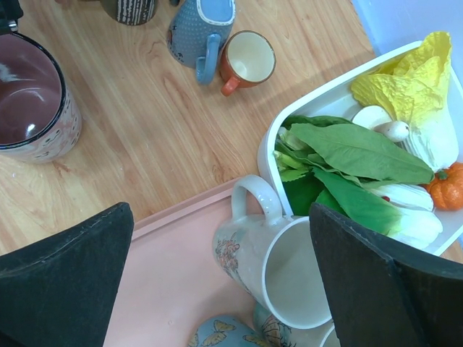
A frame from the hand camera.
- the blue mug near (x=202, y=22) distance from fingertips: 24 cm
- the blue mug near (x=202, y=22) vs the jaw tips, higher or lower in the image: higher
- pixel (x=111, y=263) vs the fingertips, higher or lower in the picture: lower
